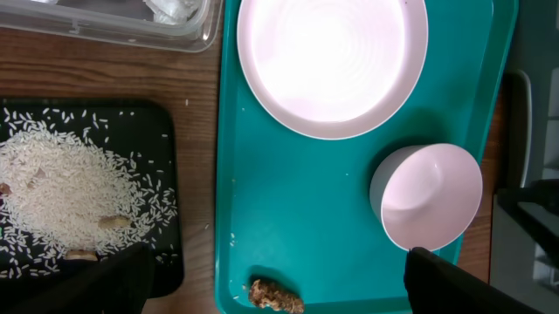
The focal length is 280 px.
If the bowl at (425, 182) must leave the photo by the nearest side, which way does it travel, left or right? right
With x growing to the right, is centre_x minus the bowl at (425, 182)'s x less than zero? yes
